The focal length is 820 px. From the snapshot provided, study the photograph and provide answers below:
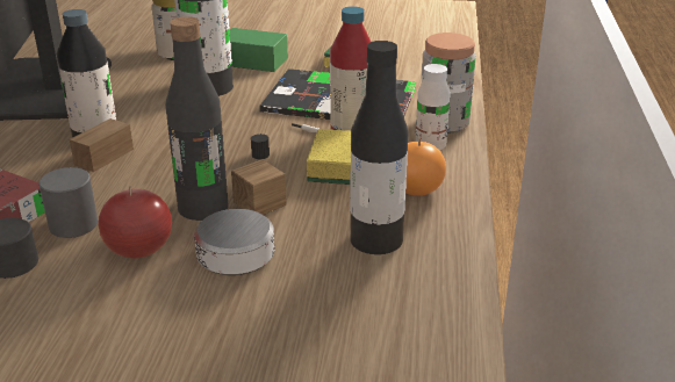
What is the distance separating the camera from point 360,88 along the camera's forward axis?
42.70 inches

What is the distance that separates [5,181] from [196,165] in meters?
0.237

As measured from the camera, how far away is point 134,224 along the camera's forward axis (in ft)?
2.784

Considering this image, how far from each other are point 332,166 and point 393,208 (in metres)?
0.166

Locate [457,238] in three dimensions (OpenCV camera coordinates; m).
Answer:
(0.136, 0.054, 0.923)

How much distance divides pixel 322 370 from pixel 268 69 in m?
0.700

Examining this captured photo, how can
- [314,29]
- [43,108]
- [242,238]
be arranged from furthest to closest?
[314,29]
[43,108]
[242,238]

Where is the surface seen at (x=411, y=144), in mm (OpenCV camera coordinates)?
(90, -56, 985)

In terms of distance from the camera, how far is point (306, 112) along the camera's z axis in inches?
46.70

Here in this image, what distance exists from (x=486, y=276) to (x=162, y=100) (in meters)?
0.611

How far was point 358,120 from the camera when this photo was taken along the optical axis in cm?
83.5

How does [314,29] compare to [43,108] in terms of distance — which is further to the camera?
[314,29]

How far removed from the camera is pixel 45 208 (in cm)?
91.3

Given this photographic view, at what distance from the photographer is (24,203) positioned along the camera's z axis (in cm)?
93.8

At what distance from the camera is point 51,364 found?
751 mm

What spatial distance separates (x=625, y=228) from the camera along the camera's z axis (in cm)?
90.4
